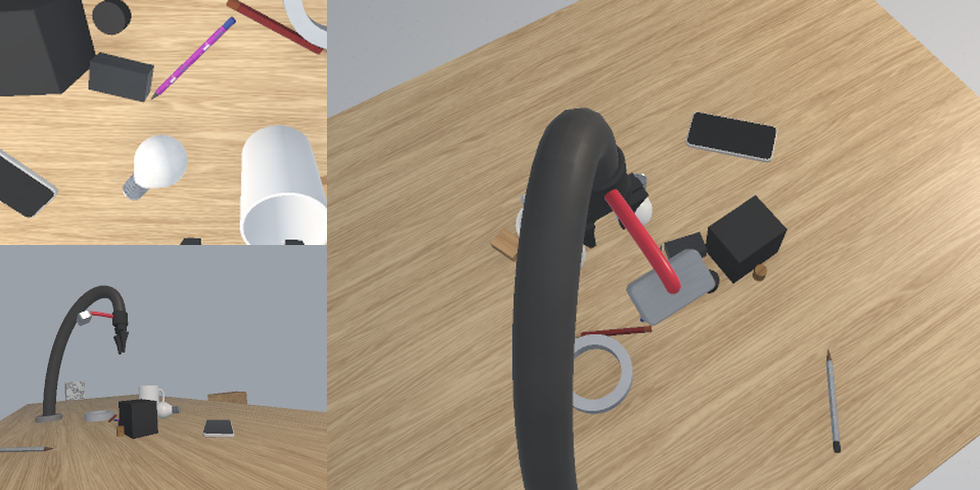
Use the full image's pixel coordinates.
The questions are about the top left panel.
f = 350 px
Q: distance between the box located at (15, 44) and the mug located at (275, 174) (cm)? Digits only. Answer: 24.0
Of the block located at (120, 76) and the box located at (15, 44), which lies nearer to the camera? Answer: box
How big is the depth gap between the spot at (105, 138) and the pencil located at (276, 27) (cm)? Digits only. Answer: 11.7
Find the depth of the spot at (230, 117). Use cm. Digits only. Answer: 38.6
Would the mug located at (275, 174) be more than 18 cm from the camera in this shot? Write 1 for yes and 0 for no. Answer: 1
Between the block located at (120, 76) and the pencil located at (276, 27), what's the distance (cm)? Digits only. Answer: 15.9
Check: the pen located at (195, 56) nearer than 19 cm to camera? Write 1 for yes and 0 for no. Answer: 0
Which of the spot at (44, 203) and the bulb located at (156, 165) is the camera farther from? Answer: spot at (44, 203)
